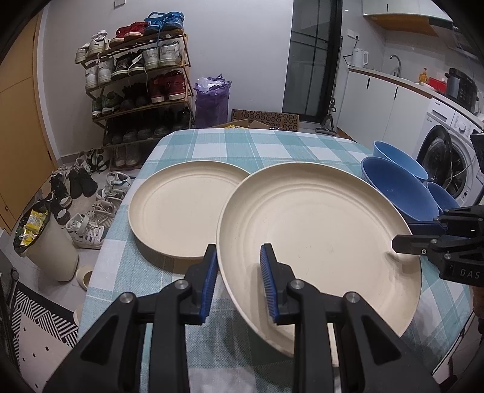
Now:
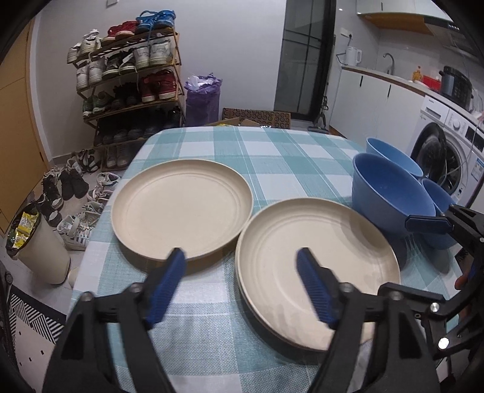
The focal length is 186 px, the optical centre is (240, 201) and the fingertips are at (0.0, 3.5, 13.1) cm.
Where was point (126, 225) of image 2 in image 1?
[143, 224]
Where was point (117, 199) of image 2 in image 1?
[133, 198]
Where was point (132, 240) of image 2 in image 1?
[149, 238]
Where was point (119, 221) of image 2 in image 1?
[136, 220]
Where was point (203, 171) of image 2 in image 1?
[217, 173]
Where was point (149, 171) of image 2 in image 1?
[165, 172]
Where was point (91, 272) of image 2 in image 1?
[107, 270]
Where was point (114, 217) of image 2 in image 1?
[131, 216]
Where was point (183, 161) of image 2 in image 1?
[197, 163]
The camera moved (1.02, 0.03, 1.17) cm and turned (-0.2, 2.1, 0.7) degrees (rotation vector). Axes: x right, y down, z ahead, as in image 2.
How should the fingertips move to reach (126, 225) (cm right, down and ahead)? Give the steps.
Same point in image 1: (143, 224)
Lens distortion: too large to triangulate
Depth ≈ 21.4 cm
Right of the camera ≈ -15.3 cm
Down from the camera ≈ 3.3 cm
Offset = (right, down, depth) - fingertips = (-15.3, 3.3, 21.4) - (0.0, 3.5, 13.1) = (-15.3, -0.2, 8.3) cm
Between the fingers? no
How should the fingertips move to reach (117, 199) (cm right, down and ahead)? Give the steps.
Same point in image 1: (133, 198)
Lens distortion: too large to triangulate
Depth ≈ 22.5 cm
Right of the camera ≈ -17.7 cm
Down from the camera ≈ -0.3 cm
Offset = (right, down, depth) - fingertips = (-17.7, -0.3, 22.5) - (0.0, 3.5, 13.1) = (-17.7, -3.8, 9.4) cm
Between the fingers? no
